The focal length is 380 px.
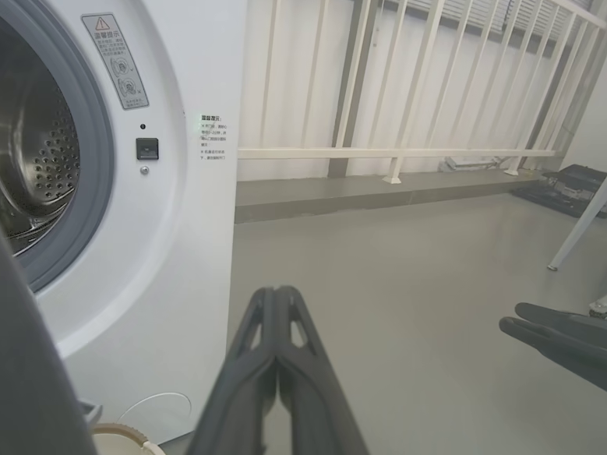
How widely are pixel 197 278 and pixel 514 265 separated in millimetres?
1208

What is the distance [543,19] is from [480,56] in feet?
1.252

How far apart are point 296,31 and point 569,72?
1.535m

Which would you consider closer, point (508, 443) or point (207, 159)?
point (207, 159)

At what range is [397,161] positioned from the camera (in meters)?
1.628

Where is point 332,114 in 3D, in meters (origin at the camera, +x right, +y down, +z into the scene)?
(0.109, -0.432, 1.490)

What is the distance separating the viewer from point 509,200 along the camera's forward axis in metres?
1.986

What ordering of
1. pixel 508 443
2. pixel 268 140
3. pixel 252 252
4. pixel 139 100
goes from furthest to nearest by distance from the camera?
pixel 268 140, pixel 252 252, pixel 508 443, pixel 139 100

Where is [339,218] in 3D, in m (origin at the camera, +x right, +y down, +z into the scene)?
(0.135, -0.031, 1.481)

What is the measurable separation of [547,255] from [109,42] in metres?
1.544

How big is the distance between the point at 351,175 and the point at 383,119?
0.888ft

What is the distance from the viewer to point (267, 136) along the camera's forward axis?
4.549 ft

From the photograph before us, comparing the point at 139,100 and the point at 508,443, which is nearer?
the point at 139,100

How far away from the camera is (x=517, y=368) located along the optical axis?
85.5 centimetres

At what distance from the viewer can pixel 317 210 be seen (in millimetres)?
1486

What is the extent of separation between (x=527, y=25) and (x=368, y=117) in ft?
2.739

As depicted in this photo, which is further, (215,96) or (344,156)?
(344,156)

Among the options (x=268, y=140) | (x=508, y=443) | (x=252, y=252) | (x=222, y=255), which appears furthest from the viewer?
(x=268, y=140)

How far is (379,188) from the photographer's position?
1608mm

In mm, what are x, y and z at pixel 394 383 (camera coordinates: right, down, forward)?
(177, 305, 761)

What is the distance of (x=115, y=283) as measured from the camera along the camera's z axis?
410 millimetres

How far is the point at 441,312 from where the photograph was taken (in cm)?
100.6

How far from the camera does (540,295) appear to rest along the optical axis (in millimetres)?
1153
